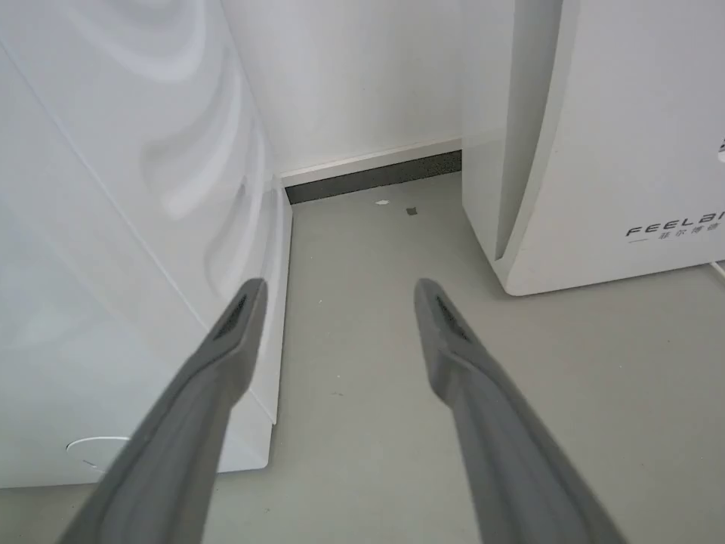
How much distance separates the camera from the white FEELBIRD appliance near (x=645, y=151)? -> 0.336 metres
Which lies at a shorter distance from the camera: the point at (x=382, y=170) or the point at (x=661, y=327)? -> the point at (x=661, y=327)
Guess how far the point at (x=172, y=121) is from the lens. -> 0.298 metres
